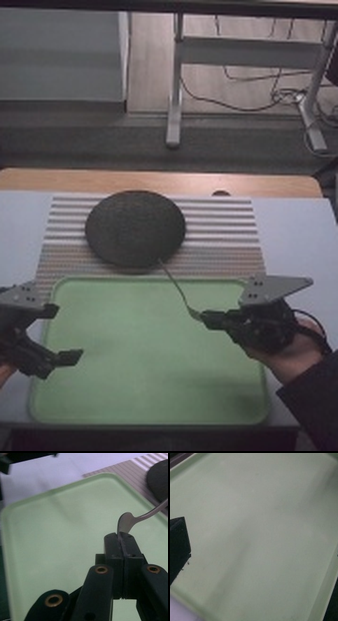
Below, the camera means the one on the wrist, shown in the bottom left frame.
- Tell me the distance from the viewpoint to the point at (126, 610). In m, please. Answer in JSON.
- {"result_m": 0.185}
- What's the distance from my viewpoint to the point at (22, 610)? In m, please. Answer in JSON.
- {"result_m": 0.208}
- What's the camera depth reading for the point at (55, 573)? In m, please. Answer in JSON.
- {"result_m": 0.234}
